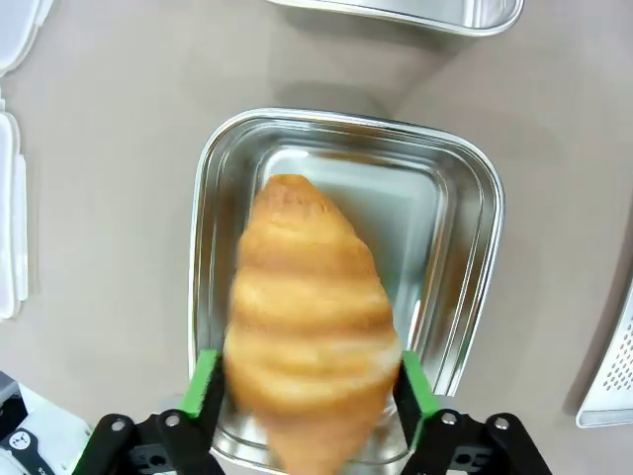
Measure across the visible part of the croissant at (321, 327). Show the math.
Actual size ≈ 5.9 cm
Opposite edges: (230, 317), (398, 337)
Apparent size = √((398 − 230)² + (337 − 317)²) = 169 px
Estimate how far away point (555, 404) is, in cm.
20.7
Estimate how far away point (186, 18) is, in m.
0.17
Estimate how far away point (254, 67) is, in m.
0.18
